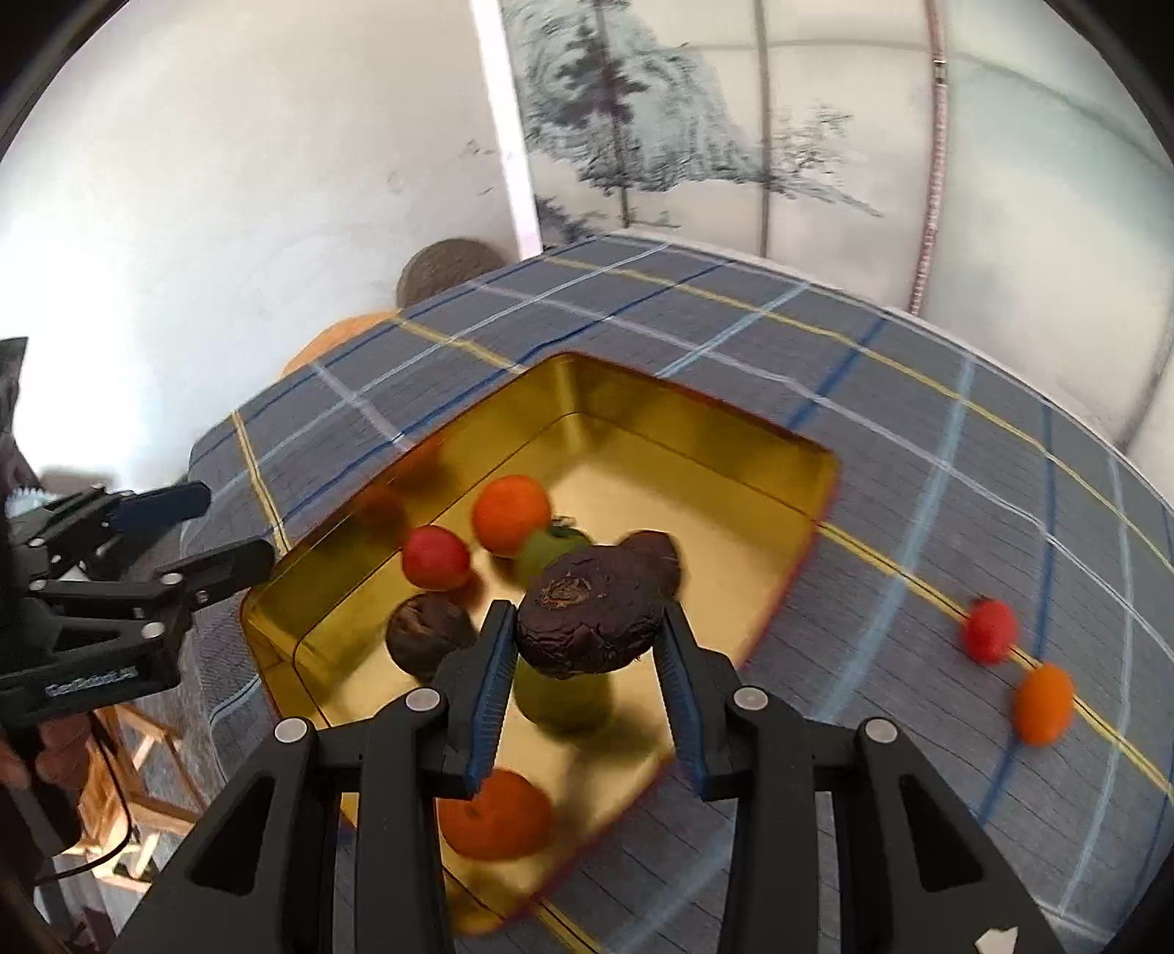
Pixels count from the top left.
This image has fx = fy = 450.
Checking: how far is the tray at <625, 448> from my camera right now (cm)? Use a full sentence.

The depth of the tray at <625, 448> is 27.0 centimeters.

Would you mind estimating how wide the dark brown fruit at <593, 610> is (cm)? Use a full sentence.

For the dark brown fruit at <593, 610>, the width is 3.6 centimeters.

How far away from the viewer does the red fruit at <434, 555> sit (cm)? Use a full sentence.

The red fruit at <434, 555> has a depth from the camera of 19.9 centimeters.

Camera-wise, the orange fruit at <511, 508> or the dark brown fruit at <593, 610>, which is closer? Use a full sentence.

When the orange fruit at <511, 508> and the dark brown fruit at <593, 610> are compared by distance to the camera, the closer is the dark brown fruit.

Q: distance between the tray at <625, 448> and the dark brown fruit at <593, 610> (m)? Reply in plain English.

Straight-line distance, the tray at <625, 448> to the dark brown fruit at <593, 610>: 0.176 meters.

